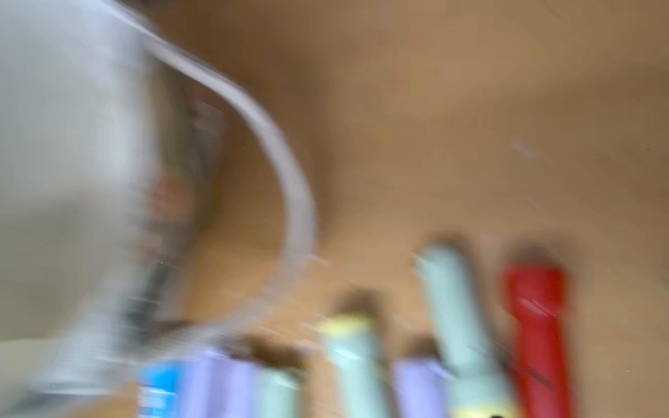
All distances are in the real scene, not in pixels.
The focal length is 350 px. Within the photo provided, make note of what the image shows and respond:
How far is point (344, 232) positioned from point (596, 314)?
0.688ft

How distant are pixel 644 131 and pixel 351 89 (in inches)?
9.97

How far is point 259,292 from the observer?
1.156ft

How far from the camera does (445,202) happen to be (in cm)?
31.9

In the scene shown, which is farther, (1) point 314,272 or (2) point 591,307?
(1) point 314,272

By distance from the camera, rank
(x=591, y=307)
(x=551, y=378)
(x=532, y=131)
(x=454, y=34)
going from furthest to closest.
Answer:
(x=454, y=34) → (x=532, y=131) → (x=591, y=307) → (x=551, y=378)

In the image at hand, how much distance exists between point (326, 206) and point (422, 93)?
0.457 ft

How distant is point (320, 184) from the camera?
0.365 meters

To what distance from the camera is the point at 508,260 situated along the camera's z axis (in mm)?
289

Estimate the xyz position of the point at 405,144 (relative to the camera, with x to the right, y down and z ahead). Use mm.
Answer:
(69, -56, 346)

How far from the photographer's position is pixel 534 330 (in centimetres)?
23.8

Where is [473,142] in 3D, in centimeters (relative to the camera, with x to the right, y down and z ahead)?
(12.6, -5.5, 32.6)

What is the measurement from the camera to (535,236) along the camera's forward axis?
0.287 meters

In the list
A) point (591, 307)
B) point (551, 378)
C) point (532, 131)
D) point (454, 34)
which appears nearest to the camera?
point (551, 378)

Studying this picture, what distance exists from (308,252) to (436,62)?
216 millimetres

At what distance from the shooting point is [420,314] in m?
0.298

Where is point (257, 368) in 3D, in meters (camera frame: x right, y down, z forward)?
(-0.069, 0.134, 0.303)

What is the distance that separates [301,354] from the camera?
12.67 inches

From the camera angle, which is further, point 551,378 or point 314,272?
point 314,272

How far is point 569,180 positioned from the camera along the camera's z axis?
29.1cm

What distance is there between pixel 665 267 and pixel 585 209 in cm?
6.3

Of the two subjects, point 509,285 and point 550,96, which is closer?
point 509,285

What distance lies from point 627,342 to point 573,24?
253 millimetres
